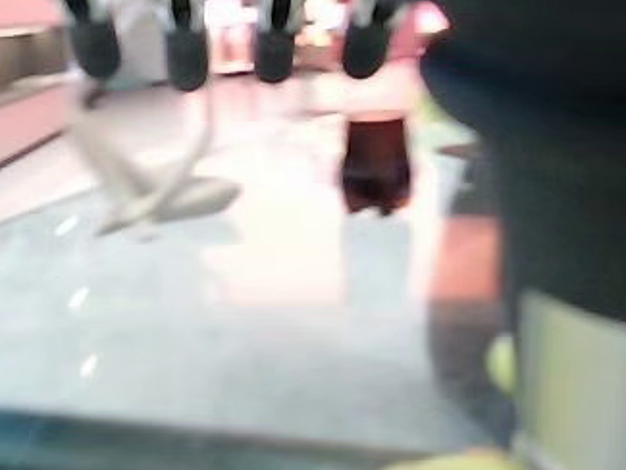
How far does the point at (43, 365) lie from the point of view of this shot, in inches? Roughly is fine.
approximately 12 inches
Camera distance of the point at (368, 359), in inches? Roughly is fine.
approximately 12 inches
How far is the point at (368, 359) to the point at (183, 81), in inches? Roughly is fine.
approximately 7 inches
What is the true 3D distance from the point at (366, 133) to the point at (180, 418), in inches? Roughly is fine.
approximately 10 inches
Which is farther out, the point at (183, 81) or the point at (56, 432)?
the point at (56, 432)
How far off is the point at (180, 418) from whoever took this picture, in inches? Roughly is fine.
approximately 10 inches
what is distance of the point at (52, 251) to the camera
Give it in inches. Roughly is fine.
approximately 16 inches
